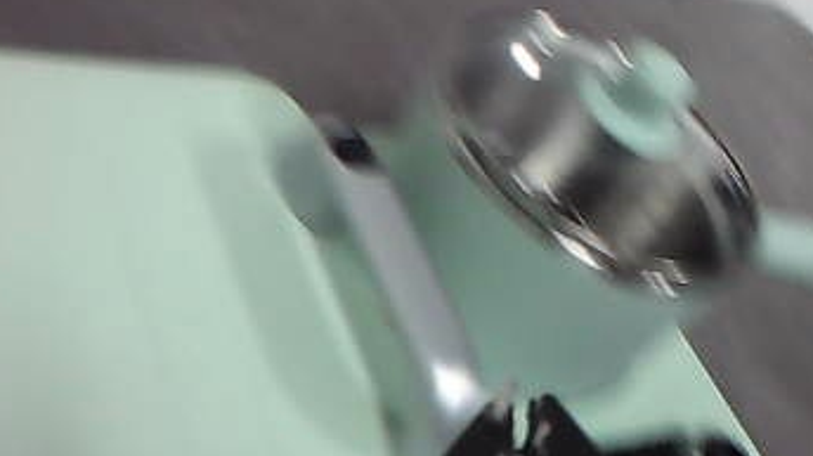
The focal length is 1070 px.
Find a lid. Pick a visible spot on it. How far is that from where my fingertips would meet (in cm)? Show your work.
Where the fingertips would meet: at (529, 433), depth ≈ 12.3 cm
Lid: at (584, 128), depth ≈ 43.8 cm
Forward = object depth − fingertip depth = 43.8 − 12.3 = 31.5 cm
Right of the fingertips ≈ 2.5 cm
Down from the fingertips ≈ -4.9 cm
Straight-line distance = √(forward² + right² + down²) = √(31.5² + 2.5² + (-4.9)²) = 32.0 cm
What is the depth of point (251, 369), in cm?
35.1
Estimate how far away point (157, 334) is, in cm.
34.3
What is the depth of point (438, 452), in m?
0.340
